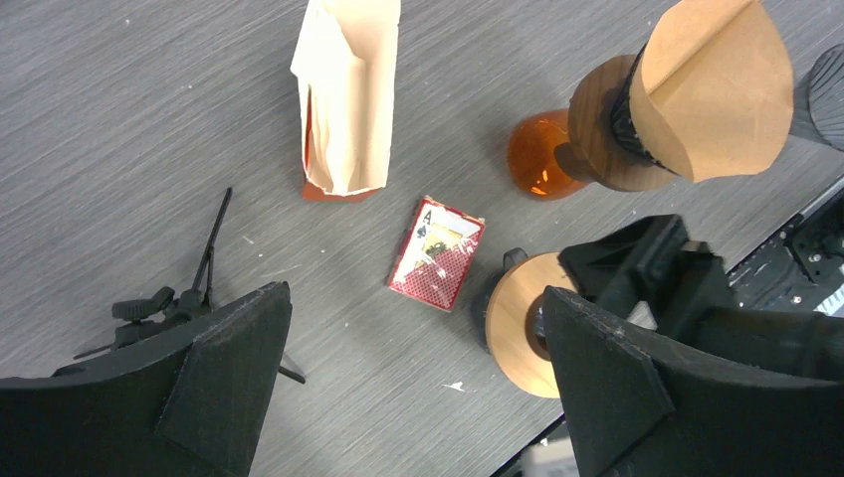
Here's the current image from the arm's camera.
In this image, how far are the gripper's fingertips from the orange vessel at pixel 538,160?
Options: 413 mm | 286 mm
286 mm
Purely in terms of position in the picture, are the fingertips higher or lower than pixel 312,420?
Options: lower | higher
higher
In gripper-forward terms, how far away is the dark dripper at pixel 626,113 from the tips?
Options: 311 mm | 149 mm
149 mm
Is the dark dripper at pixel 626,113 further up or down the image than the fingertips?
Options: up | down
up
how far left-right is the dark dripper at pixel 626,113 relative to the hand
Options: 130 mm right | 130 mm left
130 mm right
